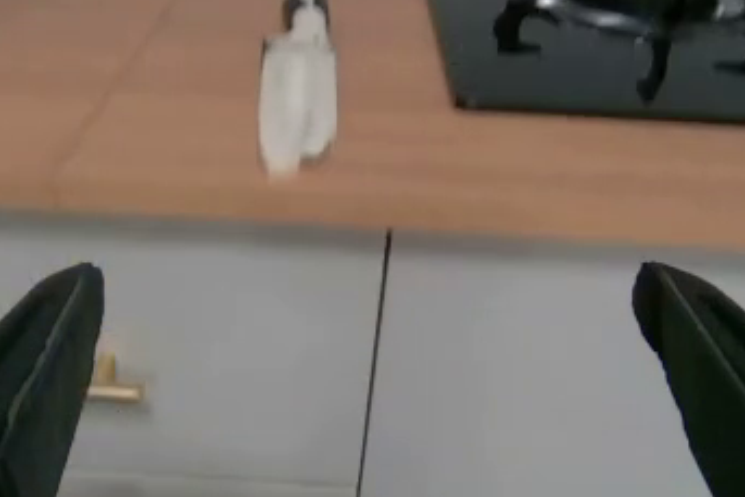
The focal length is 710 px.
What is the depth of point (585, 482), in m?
0.558
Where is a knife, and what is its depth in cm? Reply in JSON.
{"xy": [298, 72], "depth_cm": 40.7}
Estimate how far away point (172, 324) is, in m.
0.434
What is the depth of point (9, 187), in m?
0.350
